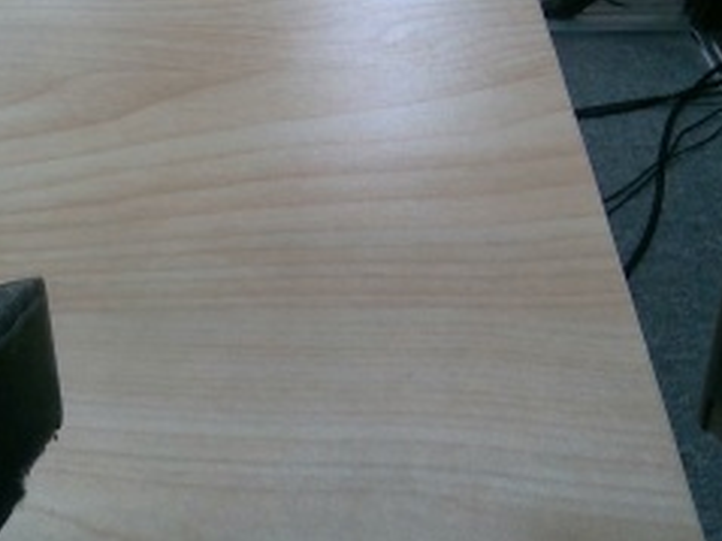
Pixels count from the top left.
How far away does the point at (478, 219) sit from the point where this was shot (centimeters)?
About 16.0 cm.
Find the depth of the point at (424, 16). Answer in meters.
Approximately 0.211 m.
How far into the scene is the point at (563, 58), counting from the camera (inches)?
The point at (563, 58) sits about 49.5 in away.
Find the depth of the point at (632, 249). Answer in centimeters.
Approximately 98.8 cm.
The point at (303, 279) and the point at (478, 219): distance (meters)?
roughly 0.045 m
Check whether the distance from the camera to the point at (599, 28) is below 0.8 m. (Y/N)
N
